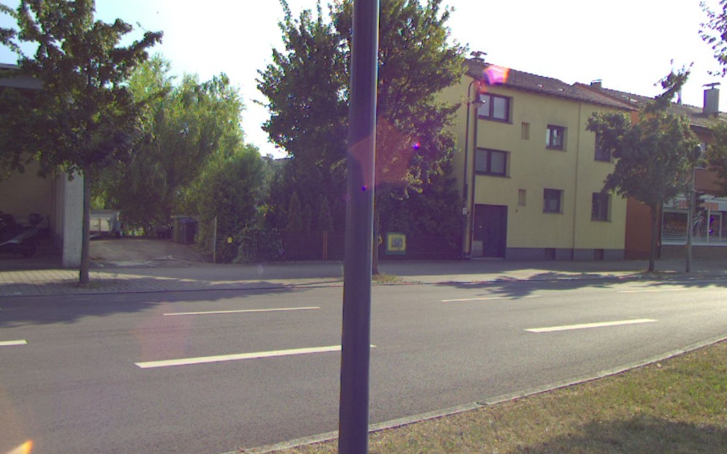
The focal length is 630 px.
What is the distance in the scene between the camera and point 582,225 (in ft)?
100

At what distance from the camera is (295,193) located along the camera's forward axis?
88.0ft

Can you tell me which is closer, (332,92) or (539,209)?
(332,92)

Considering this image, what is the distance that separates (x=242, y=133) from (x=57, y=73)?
1629 cm

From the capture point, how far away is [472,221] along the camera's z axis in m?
26.9

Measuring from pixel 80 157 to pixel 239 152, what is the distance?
40.1ft

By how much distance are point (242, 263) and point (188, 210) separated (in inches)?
413

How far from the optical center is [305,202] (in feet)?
73.3

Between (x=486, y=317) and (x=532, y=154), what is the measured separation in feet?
62.9

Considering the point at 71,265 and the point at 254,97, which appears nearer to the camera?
the point at 71,265

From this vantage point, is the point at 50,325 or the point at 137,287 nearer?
the point at 50,325

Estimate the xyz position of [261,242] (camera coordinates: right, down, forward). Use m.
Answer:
(-3.43, 0.50, 20.76)

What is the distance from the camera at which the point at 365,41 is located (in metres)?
2.63

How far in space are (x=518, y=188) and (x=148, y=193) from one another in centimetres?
1656

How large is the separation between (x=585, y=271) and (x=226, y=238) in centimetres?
1263

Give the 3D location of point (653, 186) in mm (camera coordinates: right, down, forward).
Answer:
(10912, -1487, 25042)

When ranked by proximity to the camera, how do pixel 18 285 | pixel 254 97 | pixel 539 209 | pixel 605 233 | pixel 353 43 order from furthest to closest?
pixel 605 233, pixel 539 209, pixel 254 97, pixel 18 285, pixel 353 43

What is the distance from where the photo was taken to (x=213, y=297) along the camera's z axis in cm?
1180

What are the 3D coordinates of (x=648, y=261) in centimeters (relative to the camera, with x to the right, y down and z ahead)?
(1232, 145, 2870)

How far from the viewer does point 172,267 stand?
17009 millimetres

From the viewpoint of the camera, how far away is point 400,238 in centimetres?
2425

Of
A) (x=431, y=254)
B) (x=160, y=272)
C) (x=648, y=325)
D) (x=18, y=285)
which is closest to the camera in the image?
(x=648, y=325)

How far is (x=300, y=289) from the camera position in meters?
13.8
